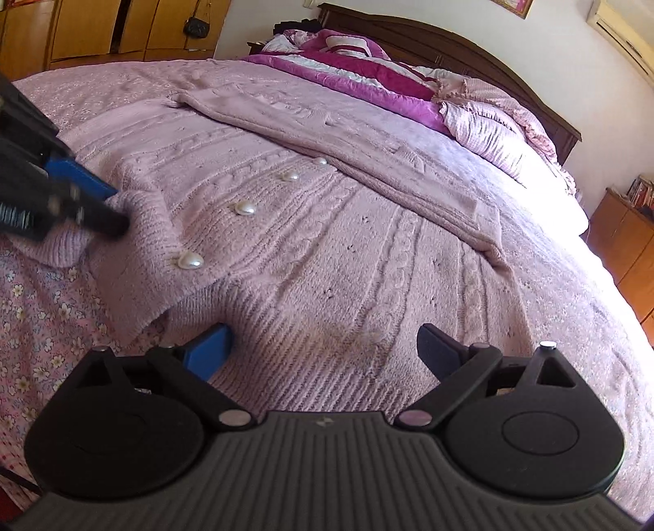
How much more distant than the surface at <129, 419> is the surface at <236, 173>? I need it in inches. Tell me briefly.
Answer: Just about 7.3 in.
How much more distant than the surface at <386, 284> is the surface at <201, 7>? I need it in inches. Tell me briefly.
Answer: Just about 59.9 in.
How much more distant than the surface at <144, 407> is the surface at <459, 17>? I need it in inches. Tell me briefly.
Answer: Just about 57.3 in.
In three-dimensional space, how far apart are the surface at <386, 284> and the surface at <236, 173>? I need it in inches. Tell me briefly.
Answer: Just about 5.7 in.
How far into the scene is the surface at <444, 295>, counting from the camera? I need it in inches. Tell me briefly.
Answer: 8.6 in or so.
